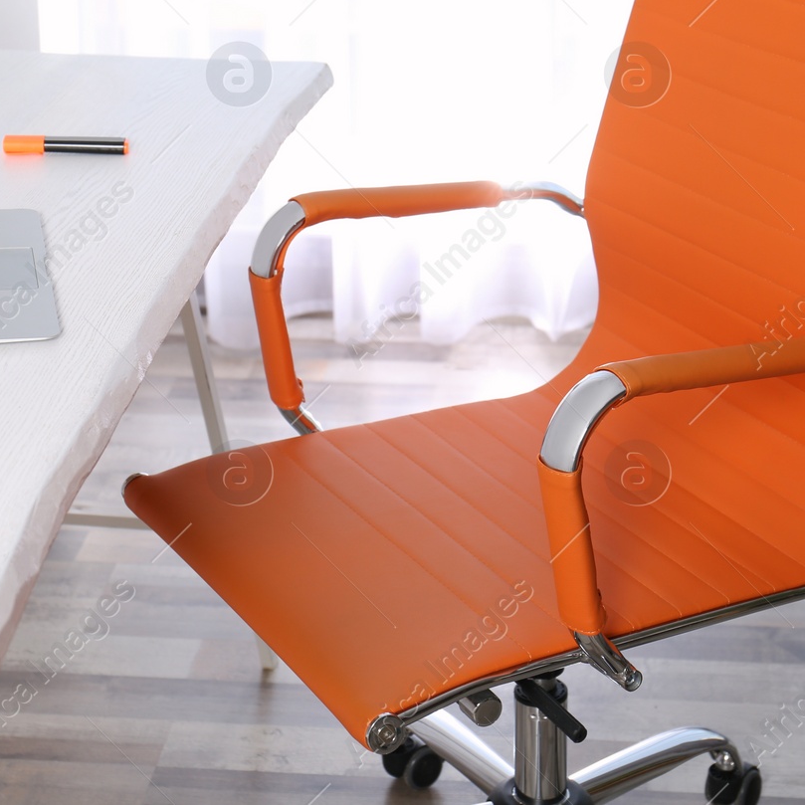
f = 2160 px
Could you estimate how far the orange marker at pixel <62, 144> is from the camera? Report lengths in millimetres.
Around 2133 mm.

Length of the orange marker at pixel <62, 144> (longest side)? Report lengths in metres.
Around 0.124 m.

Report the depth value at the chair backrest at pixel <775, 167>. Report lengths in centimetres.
Around 204.5 cm.

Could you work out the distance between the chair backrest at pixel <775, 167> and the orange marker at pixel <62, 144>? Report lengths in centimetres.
Around 69.5 cm.

